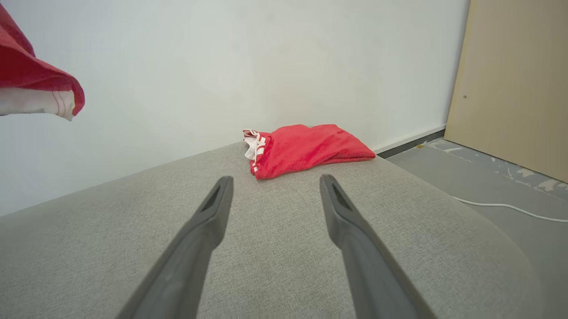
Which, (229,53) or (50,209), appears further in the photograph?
(229,53)

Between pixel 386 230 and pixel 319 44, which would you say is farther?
pixel 319 44

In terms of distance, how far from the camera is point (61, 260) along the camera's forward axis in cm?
24.9

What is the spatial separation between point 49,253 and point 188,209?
17.9 cm

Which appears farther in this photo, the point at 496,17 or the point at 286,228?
the point at 496,17

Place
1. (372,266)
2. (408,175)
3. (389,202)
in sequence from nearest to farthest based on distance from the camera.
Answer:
(372,266) < (389,202) < (408,175)

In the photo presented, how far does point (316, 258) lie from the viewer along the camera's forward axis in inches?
8.72

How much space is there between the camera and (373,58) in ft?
2.46

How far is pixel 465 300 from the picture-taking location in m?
0.17

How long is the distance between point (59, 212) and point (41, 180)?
34.9cm

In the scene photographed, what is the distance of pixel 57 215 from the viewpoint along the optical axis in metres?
0.34

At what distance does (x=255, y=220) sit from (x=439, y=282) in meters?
0.20

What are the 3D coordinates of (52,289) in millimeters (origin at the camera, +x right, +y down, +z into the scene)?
(-247, 121, 217)

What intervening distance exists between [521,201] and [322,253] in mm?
818

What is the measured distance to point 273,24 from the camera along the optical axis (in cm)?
60.3

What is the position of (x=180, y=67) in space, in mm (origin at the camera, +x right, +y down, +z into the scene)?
(-273, -285, 568)

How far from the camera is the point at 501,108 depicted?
0.79 metres

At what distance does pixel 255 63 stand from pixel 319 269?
59.9 centimetres

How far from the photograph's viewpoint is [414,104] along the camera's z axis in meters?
0.90

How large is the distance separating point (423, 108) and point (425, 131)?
120 millimetres

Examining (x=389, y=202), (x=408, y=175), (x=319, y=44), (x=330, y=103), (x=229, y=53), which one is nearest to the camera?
(x=389, y=202)

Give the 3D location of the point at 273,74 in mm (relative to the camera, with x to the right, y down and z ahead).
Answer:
(-34, -305, 656)

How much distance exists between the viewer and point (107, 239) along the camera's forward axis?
269 millimetres
